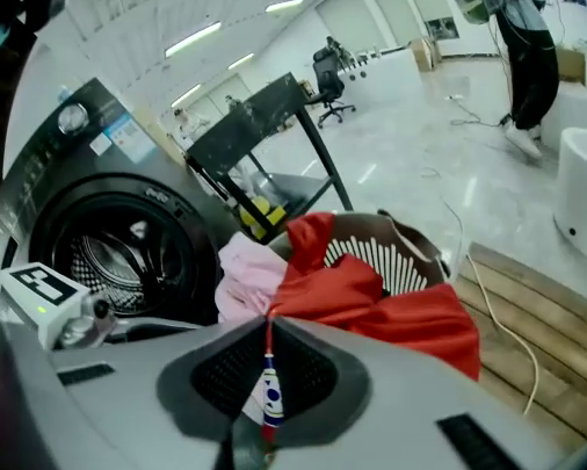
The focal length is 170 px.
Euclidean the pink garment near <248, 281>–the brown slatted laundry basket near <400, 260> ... 0.276 meters
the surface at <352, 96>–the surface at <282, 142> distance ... 1.454 meters
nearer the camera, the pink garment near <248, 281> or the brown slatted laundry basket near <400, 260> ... the brown slatted laundry basket
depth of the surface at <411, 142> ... 1.255 meters
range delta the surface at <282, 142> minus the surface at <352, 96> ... 0.782 meters
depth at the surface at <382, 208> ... 1.036 meters
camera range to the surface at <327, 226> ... 0.324 meters
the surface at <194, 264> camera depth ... 0.419 meters
